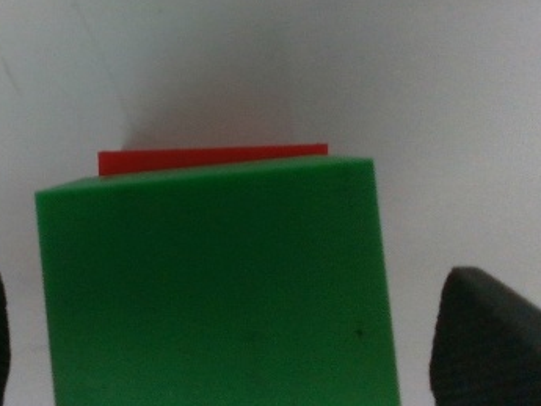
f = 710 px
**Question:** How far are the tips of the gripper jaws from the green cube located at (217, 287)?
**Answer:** 11 mm away.

